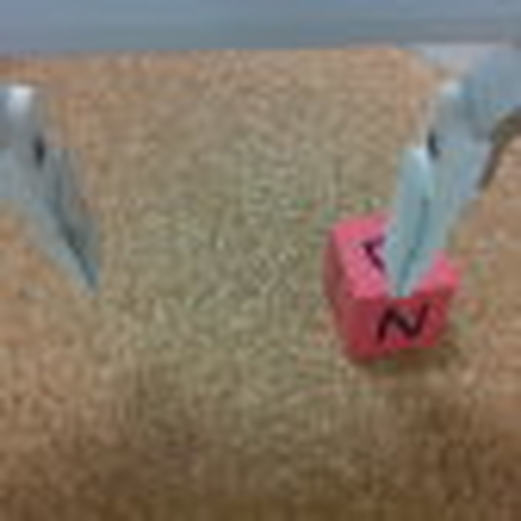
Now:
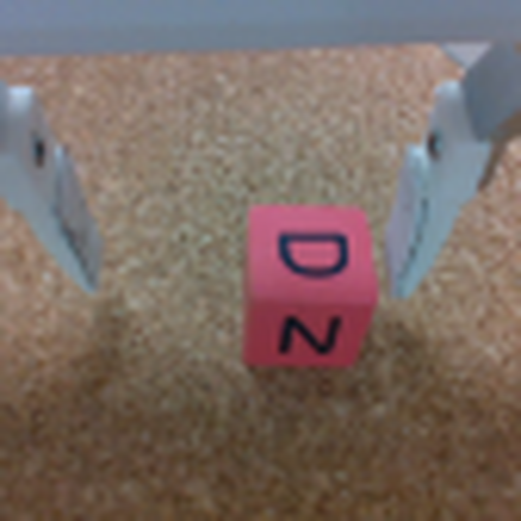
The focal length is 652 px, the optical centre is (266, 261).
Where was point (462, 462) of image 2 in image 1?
out of view
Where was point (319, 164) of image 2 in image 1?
[357, 178]
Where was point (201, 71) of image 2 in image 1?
[232, 113]
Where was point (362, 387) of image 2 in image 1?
[449, 359]
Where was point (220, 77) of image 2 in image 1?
[249, 116]
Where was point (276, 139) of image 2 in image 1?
[314, 162]
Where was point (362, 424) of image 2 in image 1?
[457, 389]
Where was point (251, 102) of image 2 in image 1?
[283, 133]
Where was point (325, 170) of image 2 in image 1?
[364, 182]
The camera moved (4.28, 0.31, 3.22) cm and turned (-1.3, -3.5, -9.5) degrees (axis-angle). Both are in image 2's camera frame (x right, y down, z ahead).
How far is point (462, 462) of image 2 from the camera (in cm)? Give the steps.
Same point in image 1: out of view, so can't triangulate
Estimated depth ≈ 18.3 cm
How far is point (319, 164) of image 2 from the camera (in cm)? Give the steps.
Same point in image 1: (357, 178)
Lens distortion: small
Corrected for the turn = (357, 178) rotated by (1.3, 3.5, 9.5) degrees = (412, 182)
Disparity in x = 412 − 319 = 93 px
Pixels from centre = 412 − 266 = 146 px
Depth = (focal length × move right − pixels from centre × move ahead) / disparity = (652 × 4.28 − 146 × 3.22) / 93 = (2790.56 − 470.12) / 93 = 2320.44 / 93 = 25.0 cm
